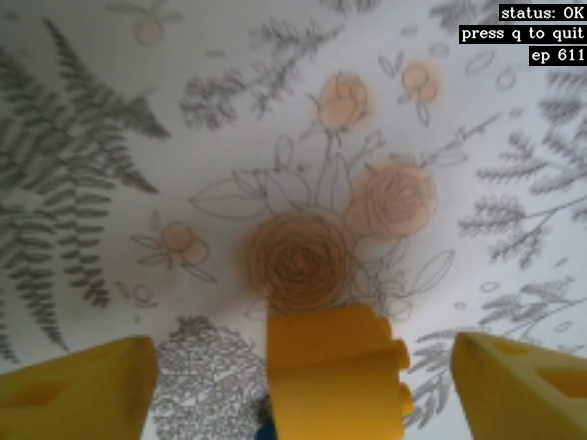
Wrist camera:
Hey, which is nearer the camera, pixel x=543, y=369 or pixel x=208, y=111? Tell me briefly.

Pixel x=543, y=369, it seems.

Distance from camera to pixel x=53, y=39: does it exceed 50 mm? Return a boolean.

true

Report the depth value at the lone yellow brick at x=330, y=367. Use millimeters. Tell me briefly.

Around 102 mm.

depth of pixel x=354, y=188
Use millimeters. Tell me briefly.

About 125 mm.

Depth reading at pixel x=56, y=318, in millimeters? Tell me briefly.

Around 126 mm.

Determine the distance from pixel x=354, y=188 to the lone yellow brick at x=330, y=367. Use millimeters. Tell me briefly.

Around 59 mm.

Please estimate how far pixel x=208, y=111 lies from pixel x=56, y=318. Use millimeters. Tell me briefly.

Close to 91 mm.

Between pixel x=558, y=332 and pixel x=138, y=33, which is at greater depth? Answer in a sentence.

Pixel x=558, y=332 lies farther out.

